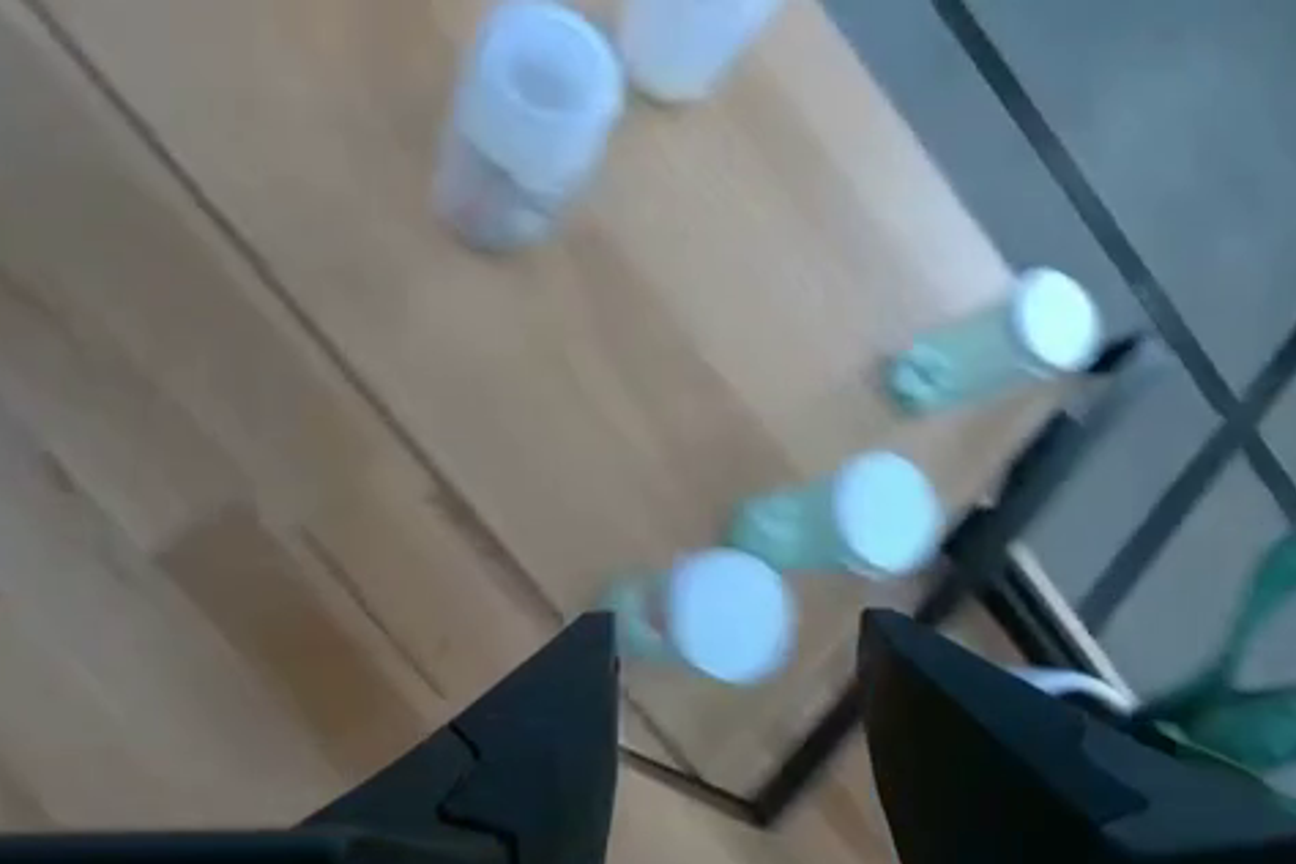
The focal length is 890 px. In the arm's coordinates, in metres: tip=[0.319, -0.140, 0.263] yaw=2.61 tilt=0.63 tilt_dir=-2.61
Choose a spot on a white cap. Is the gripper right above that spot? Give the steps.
White cap: at (734, 613)
Spot straight below the gripper: (473, 650)
Gap right in the image ~ 0.026 m
Gap up in the image ~ 0.006 m
Image right, in the arm's axes = (cos(yaw), sin(yaw)) = (cos(2.61), sin(2.61)) = (-0.862, 0.507)
Image up, in the arm's axes = (-sin(yaw), cos(yaw)) = (-0.507, -0.862)
Move = gap right * image right + gap up * image up = 0.026 * (-0.862, 0.507) + 0.006 * (-0.507, -0.862) = (-0.025, 0.008) m
New position = tip + move = (0.319, -0.140) + (-0.025, 0.008) = (0.294, -0.132) m
Distance to move = sqrt((-0.025)**2 + 0.008**2) = 0.026 m
Lined up (within 0.02 m)? 0.026 >= 0.02, so no
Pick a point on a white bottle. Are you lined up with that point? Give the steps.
White bottle: at (671, 53)
Spot straight below the gripper: (473, 650)
Gap right in the image ~ 0.025 m
Gap up in the image ~ 0.161 m
Image right, in the arm's axes = (cos(yaw), sin(yaw)) = (cos(2.61), sin(2.61)) = (-0.862, 0.507)
Image up, in the arm's axes = (-sin(yaw), cos(yaw)) = (-0.507, -0.862)
Move = gap right * image right + gap up * image up = 0.025 * (-0.862, 0.507) + 0.161 * (-0.507, -0.862) = (-0.103, -0.126) m
New position = tip + move = (0.319, -0.140) + (-0.103, -0.126) = (0.216, -0.266) m
Distance to move = sqrt((-0.103)**2 + (-0.126)**2) = 0.163 m
Lined up (within 0.02 m)? 0.163 >= 0.02, so no
